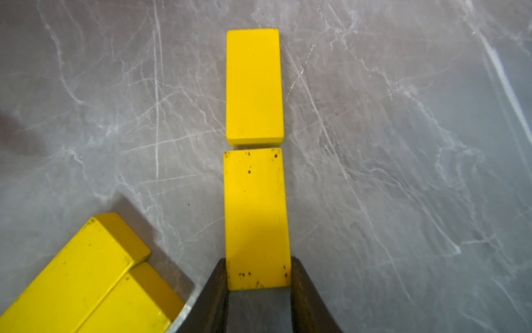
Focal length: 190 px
Is the small yellow block at (x=141, y=307) less than 0.1 m from the gripper's fingertips?
A) Yes
B) No
A
If the gripper were to line up with the yellow brick at (x=106, y=249), would it shift left or right?
A) left
B) right
A
